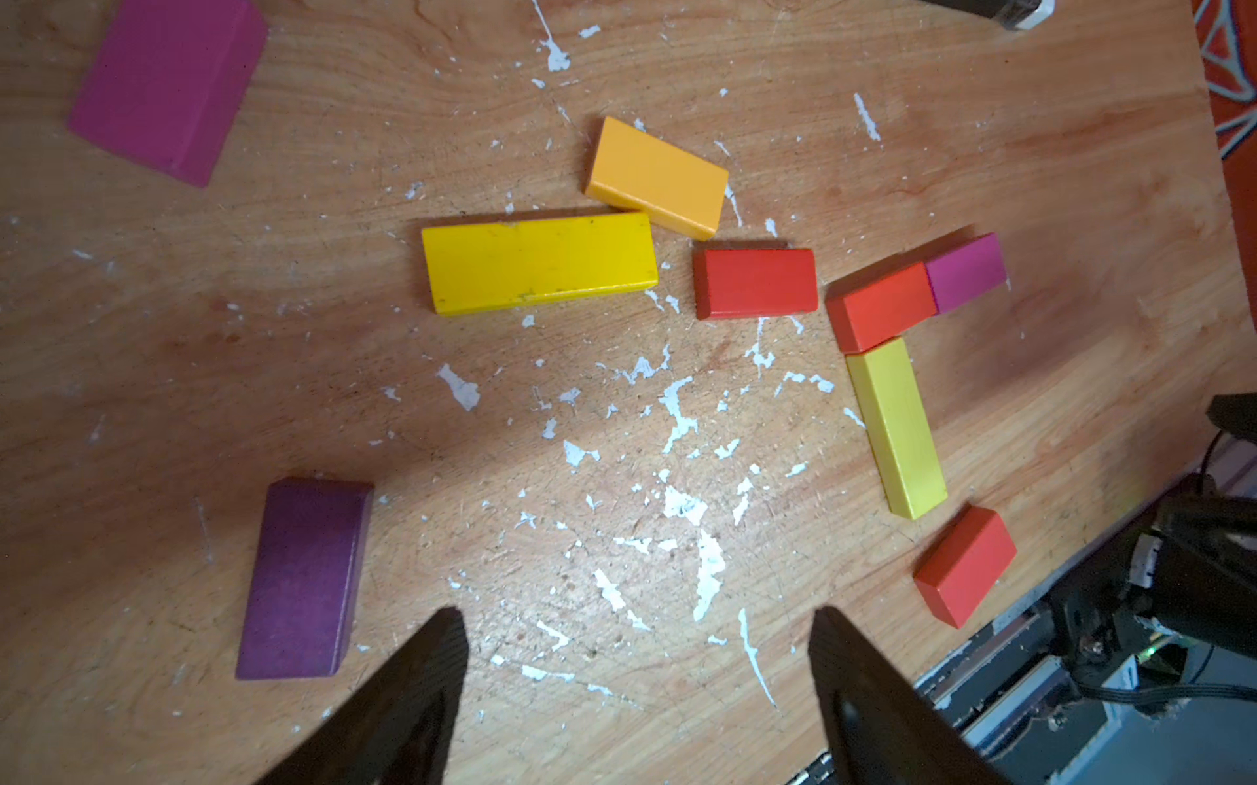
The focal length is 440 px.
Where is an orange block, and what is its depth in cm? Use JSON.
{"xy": [656, 178], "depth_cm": 18.9}
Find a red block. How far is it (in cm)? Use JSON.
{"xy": [754, 282], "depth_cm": 20.4}
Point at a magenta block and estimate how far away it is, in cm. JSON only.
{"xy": [168, 89], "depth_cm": 13.7}
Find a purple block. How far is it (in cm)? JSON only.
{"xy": [302, 577], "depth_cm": 14.7}
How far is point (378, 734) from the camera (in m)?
0.068
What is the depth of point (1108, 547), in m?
0.309
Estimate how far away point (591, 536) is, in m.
0.192
